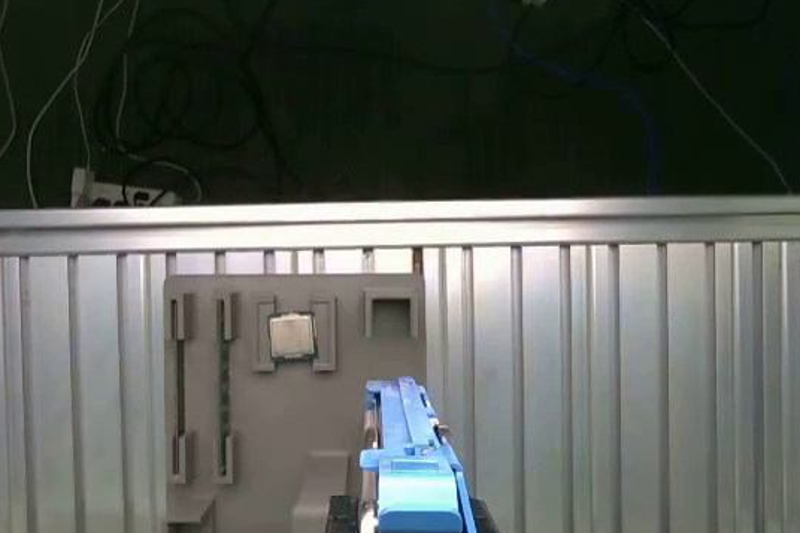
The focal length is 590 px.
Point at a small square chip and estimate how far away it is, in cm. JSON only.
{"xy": [294, 336], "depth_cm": 45.5}
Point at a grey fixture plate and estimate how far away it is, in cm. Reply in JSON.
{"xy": [200, 415], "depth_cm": 46.4}
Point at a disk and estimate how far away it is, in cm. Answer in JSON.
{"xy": [414, 496], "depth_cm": 12.8}
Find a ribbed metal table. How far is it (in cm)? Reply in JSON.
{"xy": [648, 415], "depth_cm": 47.8}
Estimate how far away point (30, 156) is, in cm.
130.2
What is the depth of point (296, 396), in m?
0.466
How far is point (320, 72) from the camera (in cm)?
130.2
